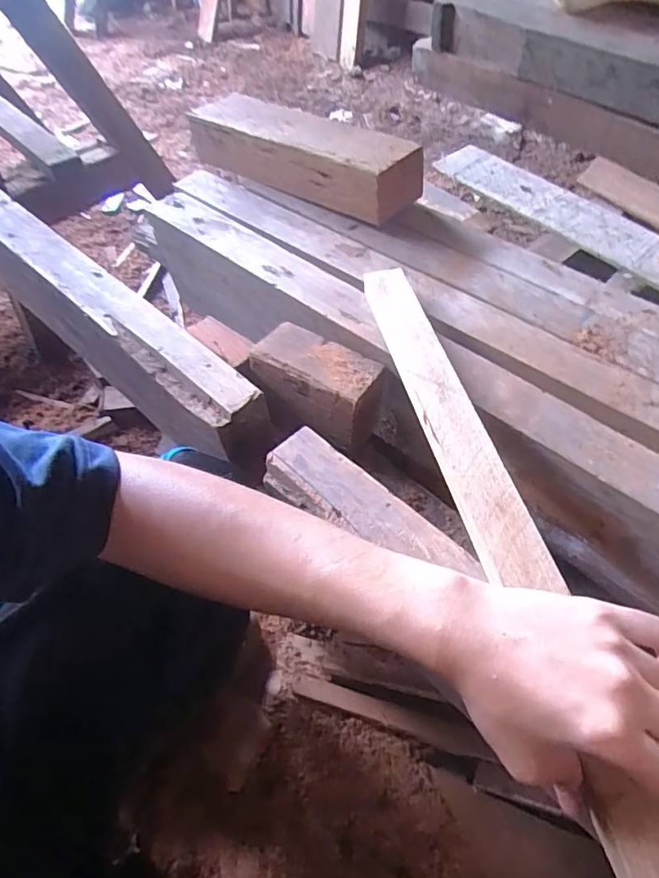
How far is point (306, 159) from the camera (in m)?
0.590
